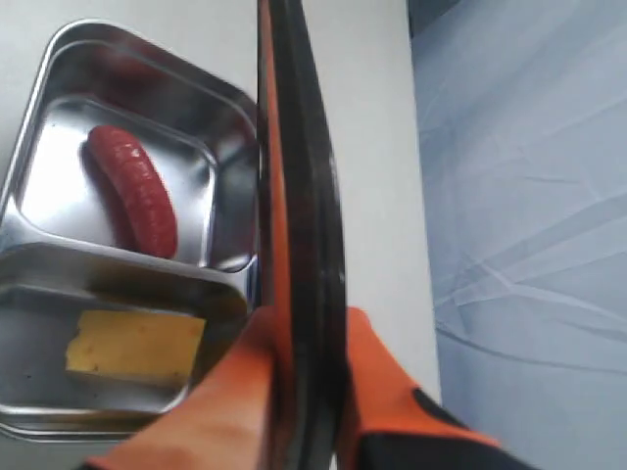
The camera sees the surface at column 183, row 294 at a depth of 31.3 cm.
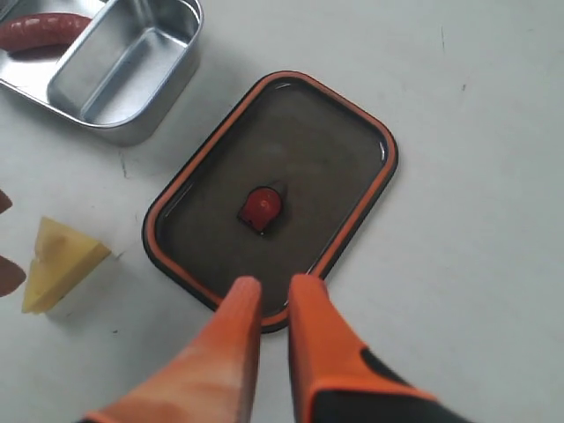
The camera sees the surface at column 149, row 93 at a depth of 41.8 cm.
